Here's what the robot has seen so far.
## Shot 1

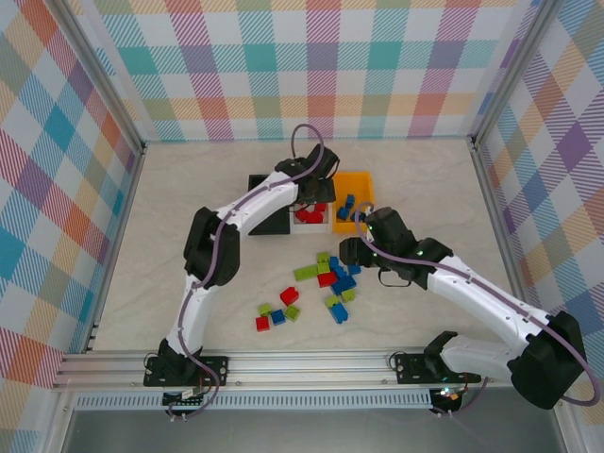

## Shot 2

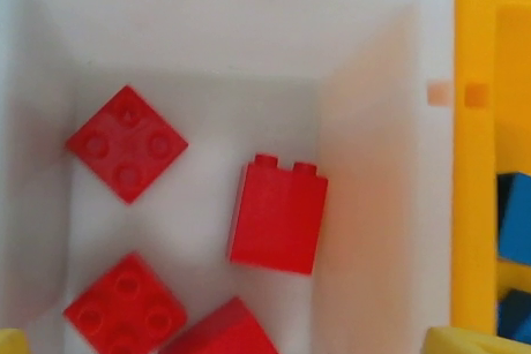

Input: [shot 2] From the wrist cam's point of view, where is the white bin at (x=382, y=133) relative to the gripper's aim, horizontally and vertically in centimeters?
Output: right: 4.7 cm / up: 2.7 cm
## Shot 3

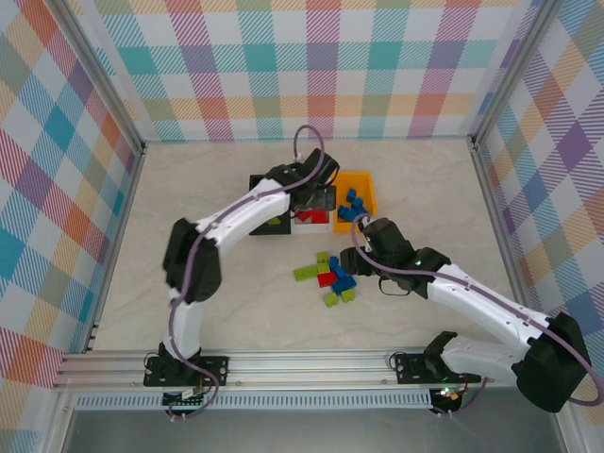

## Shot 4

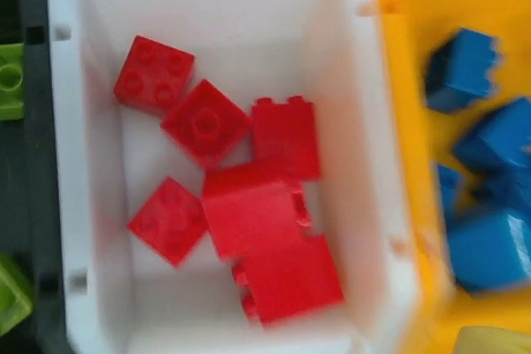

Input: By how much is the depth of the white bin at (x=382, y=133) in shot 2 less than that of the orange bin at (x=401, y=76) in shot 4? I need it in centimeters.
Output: 3.2 cm
